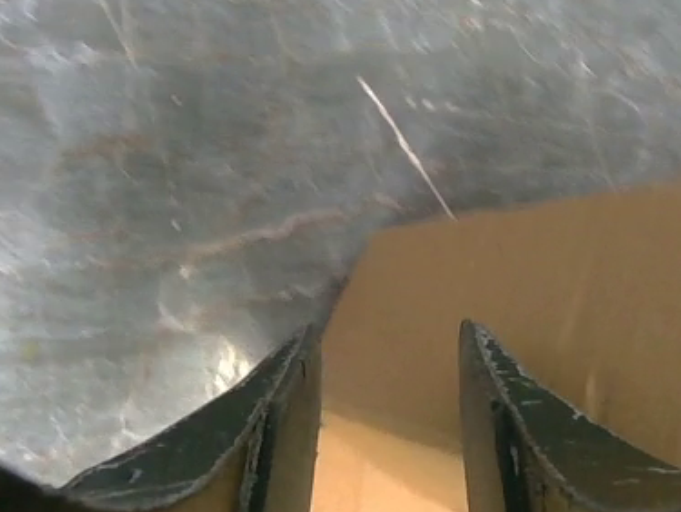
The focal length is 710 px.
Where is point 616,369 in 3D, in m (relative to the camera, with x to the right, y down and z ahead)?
(0.050, 0.020, 0.124)

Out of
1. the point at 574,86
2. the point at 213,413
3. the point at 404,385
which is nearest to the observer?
the point at 213,413

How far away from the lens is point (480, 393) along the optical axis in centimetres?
11.2

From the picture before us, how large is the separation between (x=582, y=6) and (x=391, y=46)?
9.3cm

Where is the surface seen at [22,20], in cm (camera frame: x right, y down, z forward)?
(-8.6, -6.4, 20.0)

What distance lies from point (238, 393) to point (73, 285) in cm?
11.8

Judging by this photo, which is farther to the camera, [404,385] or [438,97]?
[438,97]

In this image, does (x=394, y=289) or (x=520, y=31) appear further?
(x=520, y=31)

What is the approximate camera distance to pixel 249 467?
85 mm

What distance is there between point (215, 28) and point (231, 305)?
0.09 meters

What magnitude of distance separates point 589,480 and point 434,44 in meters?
0.21

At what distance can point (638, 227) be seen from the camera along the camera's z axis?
0.14 meters

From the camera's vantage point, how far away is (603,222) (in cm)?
14.6

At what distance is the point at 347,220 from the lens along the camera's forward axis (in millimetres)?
243

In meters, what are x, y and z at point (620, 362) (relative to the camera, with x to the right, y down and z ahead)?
(0.050, 0.019, 0.124)

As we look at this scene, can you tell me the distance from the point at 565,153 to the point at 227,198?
5.52 inches

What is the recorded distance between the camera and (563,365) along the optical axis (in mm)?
137

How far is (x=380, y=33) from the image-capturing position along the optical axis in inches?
9.65

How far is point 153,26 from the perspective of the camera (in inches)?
8.43

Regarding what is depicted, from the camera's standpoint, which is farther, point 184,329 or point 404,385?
point 184,329

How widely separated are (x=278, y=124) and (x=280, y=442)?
150 millimetres

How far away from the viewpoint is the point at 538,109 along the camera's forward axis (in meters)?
0.28

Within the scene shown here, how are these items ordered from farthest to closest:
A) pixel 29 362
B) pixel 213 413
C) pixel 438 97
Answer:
1. pixel 438 97
2. pixel 29 362
3. pixel 213 413
